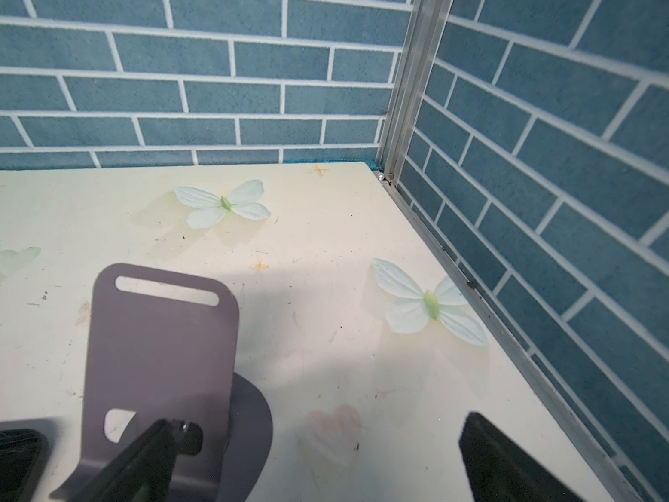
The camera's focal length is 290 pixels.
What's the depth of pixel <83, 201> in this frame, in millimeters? Somewhere near 297 mm.
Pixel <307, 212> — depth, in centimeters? Estimated at 34.4 cm.
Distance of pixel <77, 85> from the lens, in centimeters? Around 32.0 cm.
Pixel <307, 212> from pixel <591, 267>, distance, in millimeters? Roughly 260 mm.
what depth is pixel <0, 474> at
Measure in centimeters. About 12.9 cm.
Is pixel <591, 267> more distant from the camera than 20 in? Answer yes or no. no
